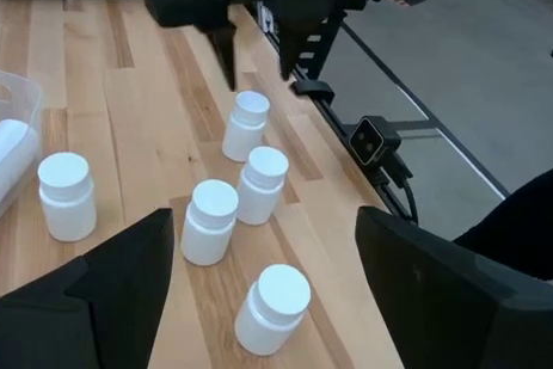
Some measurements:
Operator: Does the cap located at [283, 290] measure narrower than 0.7 inches? Answer in JSON.
Robot: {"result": false}
Operator: Hey, the place where the cap located at [283, 290] is: how would the bottle located at [212, 209] have to move to get there, in the camera's left/right, up/down and forward/back? Give it in inches. Use signs: + is right and up and forward. Answer in JSON.
Robot: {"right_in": 1.9, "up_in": -1.9, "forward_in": -1.4}
Operator: Would you say the bottle is narrower than 0.8 inches? Answer in JSON.
Robot: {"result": false}
